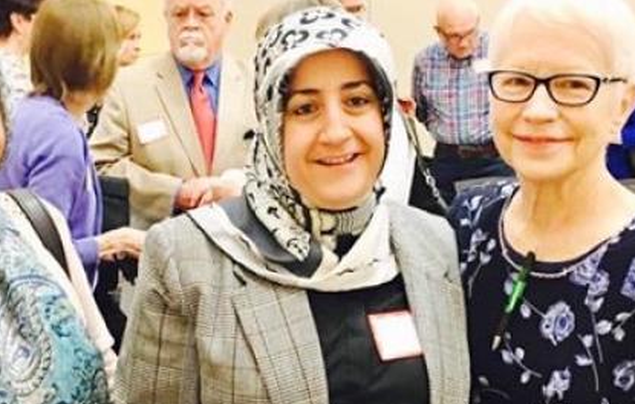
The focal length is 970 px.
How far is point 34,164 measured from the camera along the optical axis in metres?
2.38

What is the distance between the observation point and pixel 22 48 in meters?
3.72

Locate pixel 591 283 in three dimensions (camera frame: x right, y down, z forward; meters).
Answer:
(0.34, 0.10, 1.21)

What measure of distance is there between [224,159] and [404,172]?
2.25ft

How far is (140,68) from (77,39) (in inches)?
23.5

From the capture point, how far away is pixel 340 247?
50.7 inches

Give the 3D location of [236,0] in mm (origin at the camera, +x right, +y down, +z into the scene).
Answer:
(-641, -1581, 7763)

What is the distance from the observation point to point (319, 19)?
1.24 m

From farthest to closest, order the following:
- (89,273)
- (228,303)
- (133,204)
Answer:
(133,204) > (89,273) > (228,303)

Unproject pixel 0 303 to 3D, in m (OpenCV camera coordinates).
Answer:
(-0.43, 0.14, 1.29)

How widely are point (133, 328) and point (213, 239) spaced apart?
15 cm

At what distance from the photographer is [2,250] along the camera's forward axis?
4.33ft

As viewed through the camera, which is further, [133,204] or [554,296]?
[133,204]

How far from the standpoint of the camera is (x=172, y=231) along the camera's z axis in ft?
4.07

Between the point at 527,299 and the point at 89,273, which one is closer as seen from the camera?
the point at 527,299

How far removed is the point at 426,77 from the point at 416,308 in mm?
4642

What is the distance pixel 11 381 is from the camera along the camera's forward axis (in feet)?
4.14

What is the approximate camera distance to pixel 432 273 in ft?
4.28

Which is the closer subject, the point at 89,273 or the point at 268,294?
the point at 268,294

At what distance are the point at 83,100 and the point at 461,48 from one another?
3.45 m

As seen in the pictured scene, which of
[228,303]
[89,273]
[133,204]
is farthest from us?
[133,204]

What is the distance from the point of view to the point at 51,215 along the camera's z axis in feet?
4.89

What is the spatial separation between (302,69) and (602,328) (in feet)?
1.61
